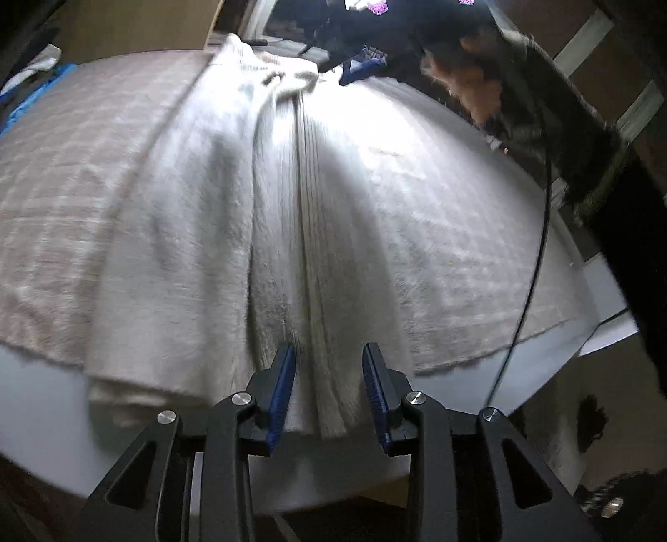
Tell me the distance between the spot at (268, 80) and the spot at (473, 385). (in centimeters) 43.3 cm
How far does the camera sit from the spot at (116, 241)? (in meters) 0.111 m
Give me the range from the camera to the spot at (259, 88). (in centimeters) 24.4 cm
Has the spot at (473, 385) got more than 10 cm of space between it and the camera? yep
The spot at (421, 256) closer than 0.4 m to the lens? yep
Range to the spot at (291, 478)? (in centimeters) 10.9 cm
